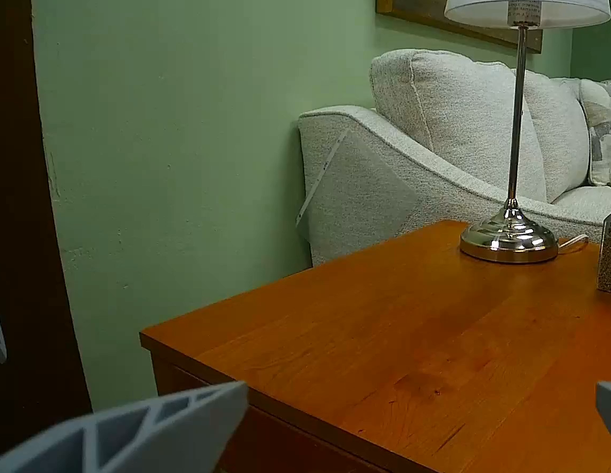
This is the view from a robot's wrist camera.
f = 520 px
Relative to the camera, point (341,200) sits at a depth of 1145 mm.
Depth-wise, point (267,107) exceeds point (98,299) by 214 mm.
Measured from the camera, point (170,427) is 86 mm away.
The distance between the lens and point (582,43) is 2875 mm.
For point (141,450) versus point (101,82), closer to the camera is point (141,450).
A string stretched from point (267,107) to point (141,450) would measure 1096 mm.
